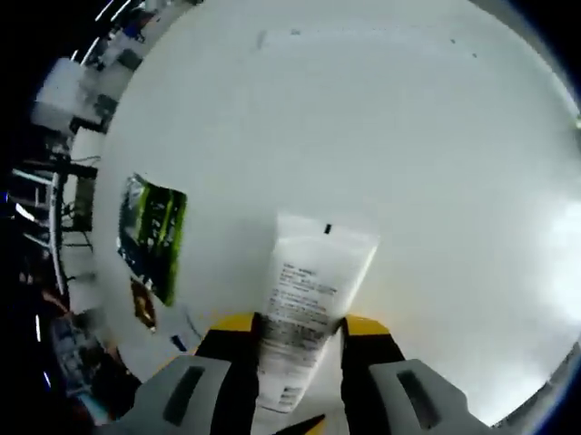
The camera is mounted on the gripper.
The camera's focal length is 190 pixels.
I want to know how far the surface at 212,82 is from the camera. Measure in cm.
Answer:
Roughly 15.1 cm from the viewpoint.
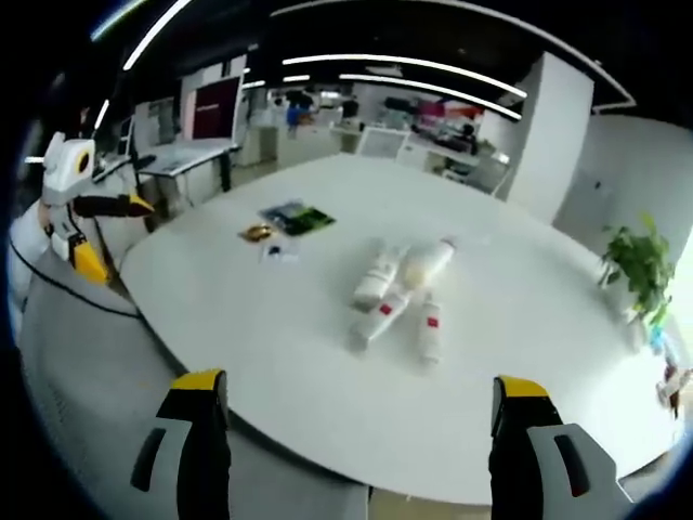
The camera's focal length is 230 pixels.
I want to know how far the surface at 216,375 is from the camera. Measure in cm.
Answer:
Roughly 8.8 cm from the viewpoint.
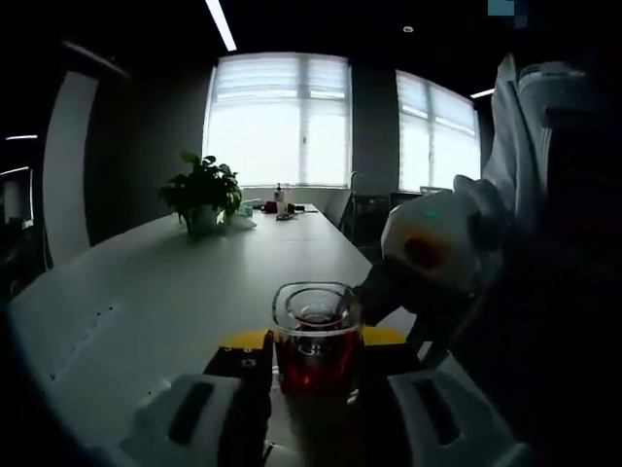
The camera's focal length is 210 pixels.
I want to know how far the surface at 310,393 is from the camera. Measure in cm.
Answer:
Roughly 8.0 cm from the viewpoint.
